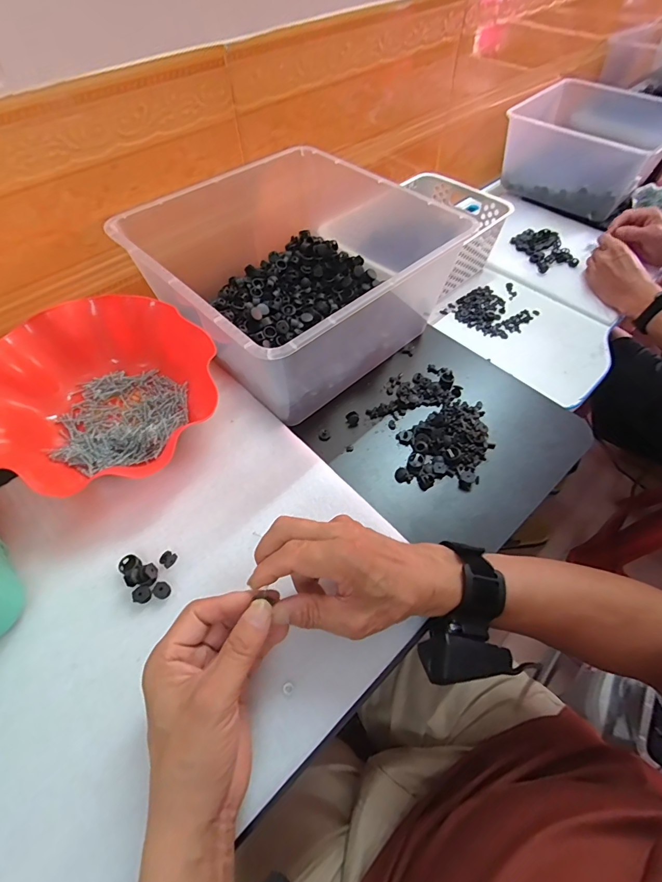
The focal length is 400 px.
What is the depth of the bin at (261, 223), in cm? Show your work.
Edge pixels: (251, 393), (472, 215)
Physical size ≈ 34.8 cm
Size in pixels = √((472 − 251)² + (393 − 215)²) = 284 px
Distance from the camera = focal length × physical size ÷ size in pixels = 400 × 34.8 ÷ 284 = 49.0 cm
